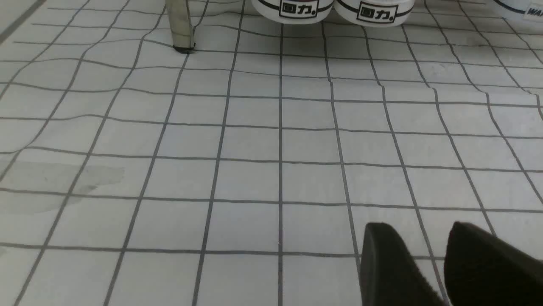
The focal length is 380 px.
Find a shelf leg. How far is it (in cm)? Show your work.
Location: (182, 30)
Edge pixels: (170, 28), (191, 24)
Size in pixels = √((191 − 170)² + (28 − 24)²) = 21 px
True size ≈ 2.2 cm
Depth = focal length × true size ÷ size in pixels = 380 × 2.2 ÷ 21 = 39.8 cm
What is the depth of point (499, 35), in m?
0.485
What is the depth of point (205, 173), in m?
0.303
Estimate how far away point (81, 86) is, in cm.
37.9
